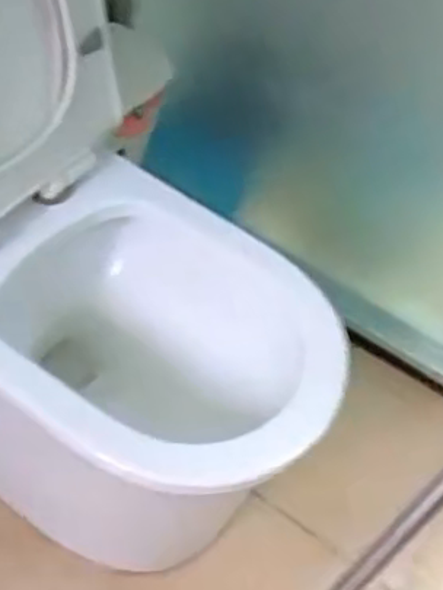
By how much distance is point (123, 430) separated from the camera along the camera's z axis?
841mm

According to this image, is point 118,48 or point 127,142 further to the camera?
point 127,142

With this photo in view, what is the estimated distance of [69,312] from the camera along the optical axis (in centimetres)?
111.5

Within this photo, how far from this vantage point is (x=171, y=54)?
51.04 inches

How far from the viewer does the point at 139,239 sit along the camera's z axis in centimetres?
111.3

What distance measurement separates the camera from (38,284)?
3.542 feet

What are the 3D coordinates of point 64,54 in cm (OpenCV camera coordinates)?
(-17.8, -27.4, 92.5)

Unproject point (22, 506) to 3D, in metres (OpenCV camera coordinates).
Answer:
(-0.286, 0.303, 1.173)

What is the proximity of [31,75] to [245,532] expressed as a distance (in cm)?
70.8

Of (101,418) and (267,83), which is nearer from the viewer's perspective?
(101,418)

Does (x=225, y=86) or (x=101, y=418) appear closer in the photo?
(x=101, y=418)

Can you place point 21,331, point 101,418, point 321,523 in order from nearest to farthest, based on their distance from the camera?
point 101,418, point 21,331, point 321,523

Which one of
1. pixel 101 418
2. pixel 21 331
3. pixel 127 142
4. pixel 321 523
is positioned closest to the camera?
pixel 101 418

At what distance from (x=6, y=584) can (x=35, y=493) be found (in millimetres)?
127

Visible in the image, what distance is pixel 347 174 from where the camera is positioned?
141.6cm

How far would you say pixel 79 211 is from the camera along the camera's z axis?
1046mm

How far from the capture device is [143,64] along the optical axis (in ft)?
4.247

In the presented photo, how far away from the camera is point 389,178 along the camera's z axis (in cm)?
136.9

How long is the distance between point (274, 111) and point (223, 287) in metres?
0.426

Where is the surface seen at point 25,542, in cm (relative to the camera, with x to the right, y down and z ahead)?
(-27.8, 35.1, 115.9)

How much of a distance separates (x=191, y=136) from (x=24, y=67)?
0.605m

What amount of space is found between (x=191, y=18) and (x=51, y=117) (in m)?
0.391

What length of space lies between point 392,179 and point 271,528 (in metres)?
0.577
